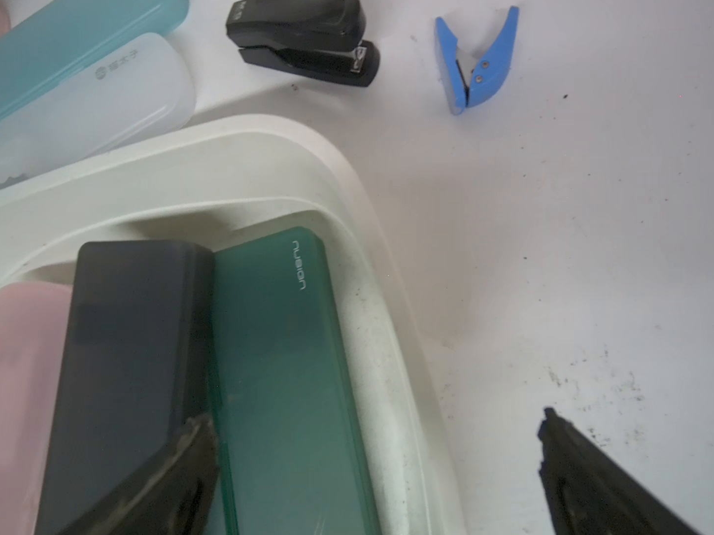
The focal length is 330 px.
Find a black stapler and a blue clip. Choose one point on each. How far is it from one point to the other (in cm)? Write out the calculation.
Black stapler: at (295, 32), depth ≈ 21.0 cm
Blue clip: at (472, 78), depth ≈ 20.1 cm
Gap across the image ≈ 11.4 cm
Depth gap = 21.0 - 20.1 = 0.9 cm
Total distance = √(gap across the image² + depth gap²) = √(11.4² + 0.9²) = 11.4 cm
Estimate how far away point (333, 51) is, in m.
0.211
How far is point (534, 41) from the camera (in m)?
0.221
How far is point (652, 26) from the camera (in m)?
0.210
